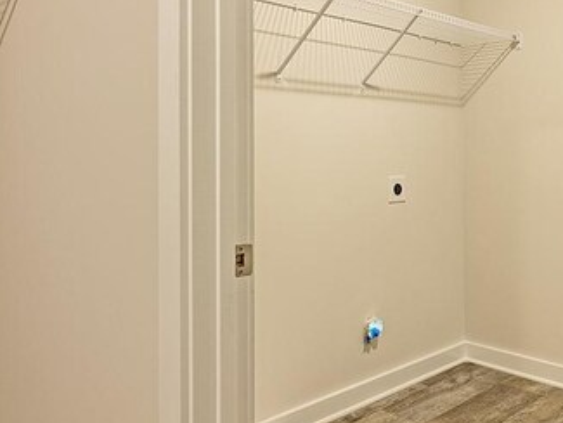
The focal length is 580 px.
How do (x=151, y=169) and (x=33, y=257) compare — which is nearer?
(x=151, y=169)

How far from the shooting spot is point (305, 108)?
2.41 m

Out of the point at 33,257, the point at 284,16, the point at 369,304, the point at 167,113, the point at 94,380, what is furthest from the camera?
the point at 369,304

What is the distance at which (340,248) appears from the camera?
8.54 ft

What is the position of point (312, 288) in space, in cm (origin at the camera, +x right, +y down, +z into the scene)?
(13, 32, 249)

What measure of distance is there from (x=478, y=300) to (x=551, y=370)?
0.48 m

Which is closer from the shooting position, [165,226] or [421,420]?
[165,226]

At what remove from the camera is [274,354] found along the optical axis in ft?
7.70

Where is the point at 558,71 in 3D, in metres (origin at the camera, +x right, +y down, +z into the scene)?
(1.34, -0.68, 2.89)

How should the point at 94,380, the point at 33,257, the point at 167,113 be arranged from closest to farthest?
the point at 167,113
the point at 94,380
the point at 33,257

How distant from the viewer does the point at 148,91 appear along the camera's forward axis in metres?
1.03

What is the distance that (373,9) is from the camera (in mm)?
2576

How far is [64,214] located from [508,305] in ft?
8.36

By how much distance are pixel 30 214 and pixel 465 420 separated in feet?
6.60

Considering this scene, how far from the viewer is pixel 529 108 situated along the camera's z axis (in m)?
3.00

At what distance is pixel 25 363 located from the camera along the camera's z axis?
155cm

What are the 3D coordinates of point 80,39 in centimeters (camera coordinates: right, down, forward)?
(-44, -38, 124)

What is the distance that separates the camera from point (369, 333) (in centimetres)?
273

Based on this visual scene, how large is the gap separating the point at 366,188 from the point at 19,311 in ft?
5.37

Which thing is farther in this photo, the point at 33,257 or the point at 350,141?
the point at 350,141

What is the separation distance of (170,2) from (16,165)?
0.83 metres

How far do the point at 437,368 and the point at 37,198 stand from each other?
7.80 feet

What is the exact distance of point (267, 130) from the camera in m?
2.26
